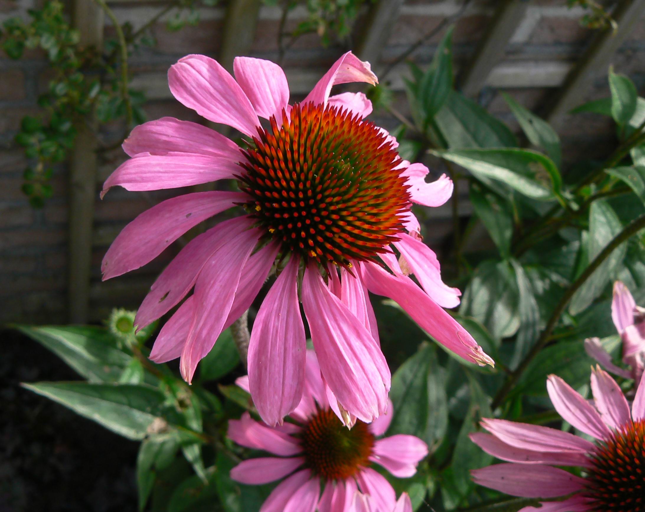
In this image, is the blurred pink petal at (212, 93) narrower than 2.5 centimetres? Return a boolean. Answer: True
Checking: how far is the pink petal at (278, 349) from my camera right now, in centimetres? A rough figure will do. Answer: 16 centimetres.
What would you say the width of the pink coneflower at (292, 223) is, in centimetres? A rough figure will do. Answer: 9 centimetres.
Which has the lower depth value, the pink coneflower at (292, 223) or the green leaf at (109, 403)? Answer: The pink coneflower.
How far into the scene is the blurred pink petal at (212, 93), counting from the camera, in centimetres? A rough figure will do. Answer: 17 centimetres.
